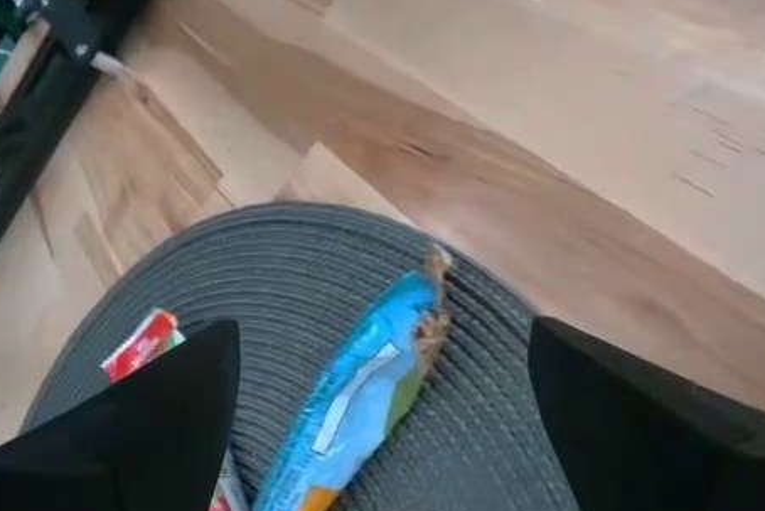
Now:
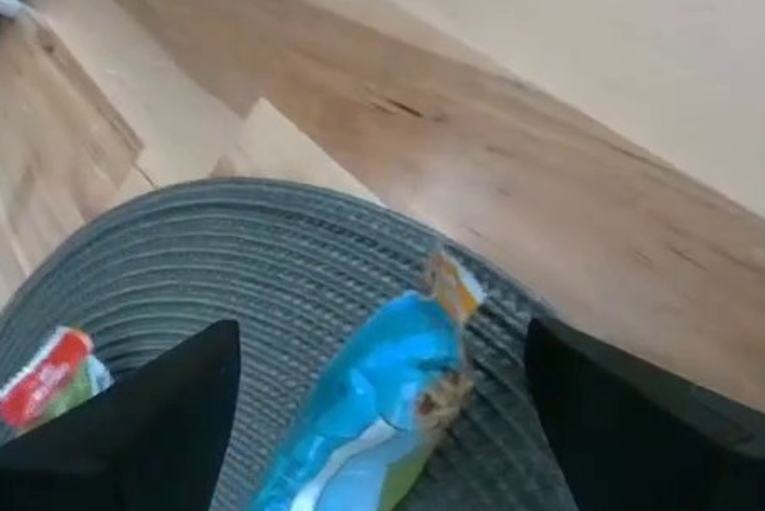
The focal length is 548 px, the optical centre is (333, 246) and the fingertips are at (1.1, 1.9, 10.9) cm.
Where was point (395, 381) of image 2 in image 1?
[399, 318]
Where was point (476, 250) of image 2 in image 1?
[462, 250]
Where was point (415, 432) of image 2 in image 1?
[412, 353]
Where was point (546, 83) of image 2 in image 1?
[515, 136]
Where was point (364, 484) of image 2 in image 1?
[380, 394]
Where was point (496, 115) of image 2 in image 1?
[483, 156]
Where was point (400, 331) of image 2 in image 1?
[404, 290]
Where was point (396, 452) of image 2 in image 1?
[401, 371]
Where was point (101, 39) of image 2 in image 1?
[189, 94]
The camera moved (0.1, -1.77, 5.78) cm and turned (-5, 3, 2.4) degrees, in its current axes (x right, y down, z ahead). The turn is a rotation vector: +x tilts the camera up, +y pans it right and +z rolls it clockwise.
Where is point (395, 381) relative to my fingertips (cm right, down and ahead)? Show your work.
Same point in image 1: (399, 318)
Lens distortion: small
With the camera's turn undone = (399, 318) rotated by (5, -3, -2.4) degrees = (372, 267)
Shift in y = 267 − 381 = -114 px
Pixels from centre = 267 − 246 = 21 px
Depth = (focal length × move down − pixels from centre × move ahead) / shift = (548 × (-1.77) − 21 × 5.78) / (-114) = (-969.96 − 121.38) / (-114) = -1091.34 / (-114) = 9.6 cm
Right of the camera = (x − centre x) × depth / focal length = (395 − 333) × 9.6 / 548 = 1.1 cm
Down from the camera = (y − centre y) × depth / focal length = (381 − 246) × 9.6 / 548 = 2.4 cm
From the fingertips = (right, down, depth) − fingertips = (1.1, 2.4, 9.6) − (1.1, 1.9, 10.9) = (0.0, 0.5, -1.3) cm
Between the fingers? yes
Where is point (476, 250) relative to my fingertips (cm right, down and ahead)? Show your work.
Same point in image 1: (462, 250)
Lens distortion: small
With the camera's turn undone = (462, 250) rotated by (5, -3, -2.4) degrees = (432, 198)
Shift in y = 198 − 250 = -52 px
Pixels from centre = 198 − 246 = -48 px
Depth = (focal length × move down − pixels from centre × move ahead) / shift = (548 × (-1.77) − (-48) × 5.78) / (-52) = (-969.96 − (-277.44)) / (-52) = -692.52 / (-52) = 13.3 cm
Right of the camera = (x − centre x) × depth / focal length = (476 − 333) × 13.3 / 548 = 3.5 cm
Down from the camera = (y − centre y) × depth / focal length = (250 − 246) × 13.3 / 548 = 0.1 cm
From the fingertips = (right, down, depth) − fingertips = (3.5, 0.1, 13.3) − (1.1, 1.9, 10.9) = (2.4, -1.8, 2.4) cm
Between the fingers? no
